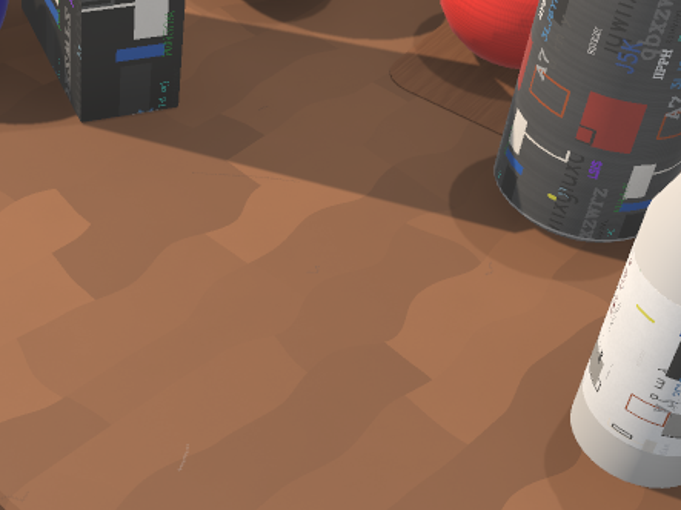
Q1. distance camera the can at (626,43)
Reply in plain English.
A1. Roughly 0.406 metres from the viewpoint.

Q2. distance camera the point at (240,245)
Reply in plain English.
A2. Roughly 0.440 metres from the viewpoint.

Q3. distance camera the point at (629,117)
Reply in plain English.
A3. Roughly 0.424 metres from the viewpoint.

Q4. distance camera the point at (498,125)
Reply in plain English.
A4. Roughly 0.514 metres from the viewpoint.

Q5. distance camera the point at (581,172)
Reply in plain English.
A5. Roughly 0.441 metres from the viewpoint.

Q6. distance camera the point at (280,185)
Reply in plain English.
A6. Roughly 0.467 metres from the viewpoint.

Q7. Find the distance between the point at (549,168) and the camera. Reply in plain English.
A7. 0.447 metres, roughly.

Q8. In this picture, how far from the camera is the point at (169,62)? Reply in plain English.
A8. Estimated at 0.478 metres.

